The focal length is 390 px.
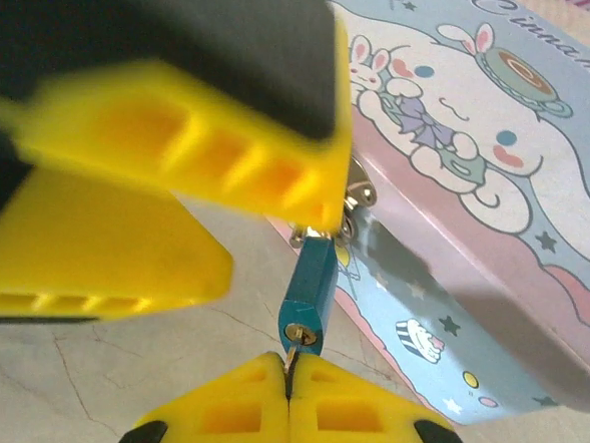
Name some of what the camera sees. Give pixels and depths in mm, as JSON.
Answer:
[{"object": "key", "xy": [292, 354], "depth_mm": 89}, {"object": "tin", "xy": [468, 188], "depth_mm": 108}, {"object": "padlock", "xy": [310, 285], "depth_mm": 101}]

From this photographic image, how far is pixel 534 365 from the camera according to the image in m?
0.09

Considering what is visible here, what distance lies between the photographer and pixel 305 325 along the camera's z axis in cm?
9.8

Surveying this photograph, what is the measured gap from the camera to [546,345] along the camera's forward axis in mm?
89

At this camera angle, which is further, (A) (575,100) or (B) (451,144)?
(A) (575,100)

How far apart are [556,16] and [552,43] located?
0.26 metres

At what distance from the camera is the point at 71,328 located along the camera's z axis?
13.8cm

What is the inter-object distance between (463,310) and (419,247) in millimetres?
20

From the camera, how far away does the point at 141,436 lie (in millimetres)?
60

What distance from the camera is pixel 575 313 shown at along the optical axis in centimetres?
9.1

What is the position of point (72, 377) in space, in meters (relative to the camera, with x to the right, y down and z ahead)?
(-0.076, 0.053, 0.130)

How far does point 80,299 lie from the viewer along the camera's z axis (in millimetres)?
80

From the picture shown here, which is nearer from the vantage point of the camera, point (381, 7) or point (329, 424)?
point (329, 424)

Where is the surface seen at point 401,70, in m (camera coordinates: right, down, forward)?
(0.035, -0.050, 0.133)

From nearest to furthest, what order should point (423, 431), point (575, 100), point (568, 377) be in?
point (423, 431), point (568, 377), point (575, 100)

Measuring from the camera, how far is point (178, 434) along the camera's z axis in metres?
0.06

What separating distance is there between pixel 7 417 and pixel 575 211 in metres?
0.18

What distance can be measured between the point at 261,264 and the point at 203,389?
9.5 centimetres
